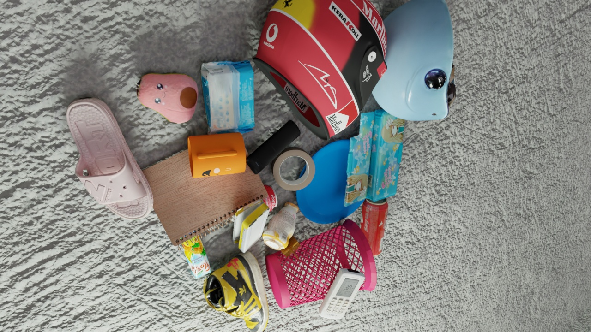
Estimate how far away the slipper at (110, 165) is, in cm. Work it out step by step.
Edge pixels: (72, 102), (133, 218)
Real size across the line of sight ≈ 22.6 cm
Apparent size = √((133 - 72)² + (218 - 102)²) = 131 px
Focal length ≈ 420 px
Depth = focal length · real size / apparent size = 420 · 22.6 / 131 = 72.5 cm
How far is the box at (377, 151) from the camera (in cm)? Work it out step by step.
Edge pixels: (381, 109), (371, 200)
Real size across the line of sight ≈ 22.3 cm
Apparent size = √((381 - 371)² + (200 - 109)²) = 92 px
Depth = focal length · real size / apparent size = 420 · 22.3 / 92 = 101.8 cm
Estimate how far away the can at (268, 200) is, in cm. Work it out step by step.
Edge pixels: (236, 216), (268, 185)
Real size across the line of sight ≈ 9.8 cm
Apparent size = √((268 - 236)² + (216 - 185)²) = 45 px
Depth = focal length · real size / apparent size = 420 · 9.8 / 45 = 91.5 cm
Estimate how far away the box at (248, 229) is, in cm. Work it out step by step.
Edge pixels: (259, 200), (243, 252)
Real size across the line of sight ≈ 11.6 cm
Apparent size = √((259 - 243)² + (252 - 200)²) = 54 px
Depth = focal length · real size / apparent size = 420 · 11.6 / 54 = 90.2 cm
